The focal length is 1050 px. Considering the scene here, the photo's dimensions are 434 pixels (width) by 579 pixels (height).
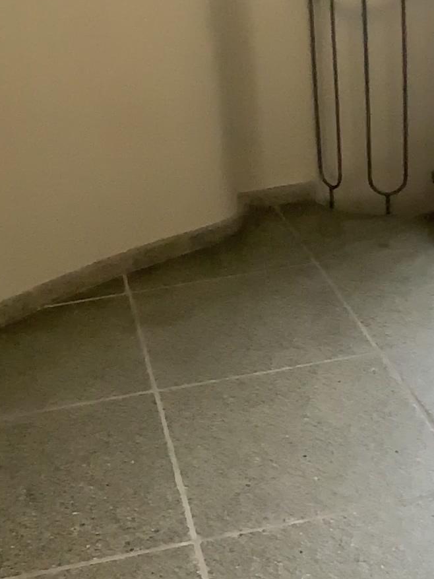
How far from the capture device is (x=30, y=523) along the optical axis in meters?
2.48

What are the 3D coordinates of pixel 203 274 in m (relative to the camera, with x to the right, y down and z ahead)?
(-0.05, -0.05, 3.76)

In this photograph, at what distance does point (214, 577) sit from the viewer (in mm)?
2242

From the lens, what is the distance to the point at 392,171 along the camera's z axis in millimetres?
4369

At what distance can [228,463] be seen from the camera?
2636 mm

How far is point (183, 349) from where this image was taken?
3.23 m

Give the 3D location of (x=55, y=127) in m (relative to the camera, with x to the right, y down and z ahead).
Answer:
(-0.54, -0.54, 3.54)

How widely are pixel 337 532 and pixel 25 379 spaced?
3.97 feet

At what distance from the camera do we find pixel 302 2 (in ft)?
13.4

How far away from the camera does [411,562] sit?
2215 millimetres

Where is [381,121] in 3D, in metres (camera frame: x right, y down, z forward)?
(0.67, -0.68, 4.31)

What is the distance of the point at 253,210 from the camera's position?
427 cm

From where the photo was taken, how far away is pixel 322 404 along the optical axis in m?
2.85
